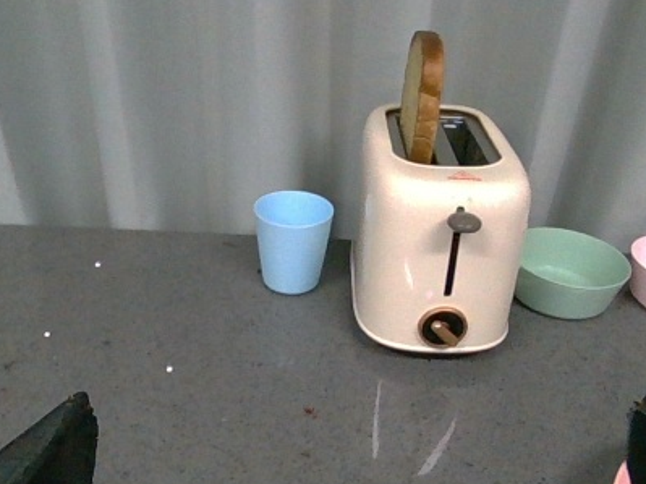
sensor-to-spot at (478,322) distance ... 21 in
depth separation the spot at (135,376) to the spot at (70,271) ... 6 in
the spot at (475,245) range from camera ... 20 in
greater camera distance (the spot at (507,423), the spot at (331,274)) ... the spot at (331,274)
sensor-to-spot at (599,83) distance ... 27 in
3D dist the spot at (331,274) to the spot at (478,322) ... 8 in
